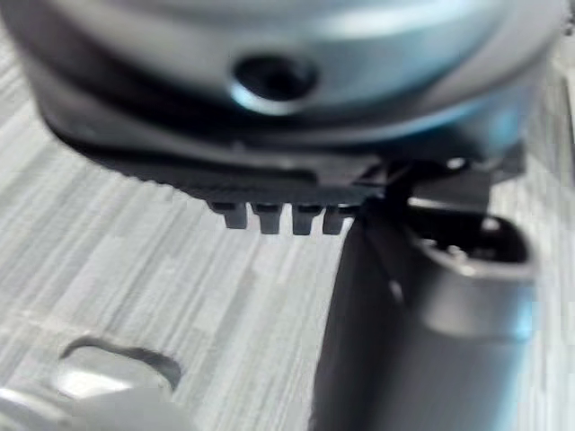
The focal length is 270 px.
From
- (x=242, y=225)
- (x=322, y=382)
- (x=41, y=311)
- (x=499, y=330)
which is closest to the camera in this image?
(x=499, y=330)

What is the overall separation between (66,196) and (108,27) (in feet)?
2.089

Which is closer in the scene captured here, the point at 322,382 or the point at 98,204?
the point at 322,382

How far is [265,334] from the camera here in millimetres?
609

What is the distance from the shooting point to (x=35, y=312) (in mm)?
477

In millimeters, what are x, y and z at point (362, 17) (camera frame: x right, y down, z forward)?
(9, -31, 39)

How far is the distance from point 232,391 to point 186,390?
0.302ft

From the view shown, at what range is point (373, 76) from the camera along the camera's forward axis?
44 mm

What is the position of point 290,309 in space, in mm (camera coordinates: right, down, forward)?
(-21, 187, 639)

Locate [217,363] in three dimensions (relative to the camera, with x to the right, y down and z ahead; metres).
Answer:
(-0.172, 0.278, 0.566)

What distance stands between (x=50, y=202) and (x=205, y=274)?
0.318m

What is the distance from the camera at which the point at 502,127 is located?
50 millimetres

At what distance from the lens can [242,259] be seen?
611mm

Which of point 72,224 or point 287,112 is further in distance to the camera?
point 72,224

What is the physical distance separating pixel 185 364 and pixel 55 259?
0.316m

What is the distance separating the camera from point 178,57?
42mm

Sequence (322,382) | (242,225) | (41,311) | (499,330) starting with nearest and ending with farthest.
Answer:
1. (499,330)
2. (322,382)
3. (242,225)
4. (41,311)

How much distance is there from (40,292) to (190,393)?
33.8 centimetres

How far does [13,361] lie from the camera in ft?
1.489

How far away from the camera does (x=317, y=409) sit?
0.063 m

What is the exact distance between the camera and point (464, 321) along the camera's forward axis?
0.133 ft

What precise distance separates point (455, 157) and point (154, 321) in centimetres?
61.4
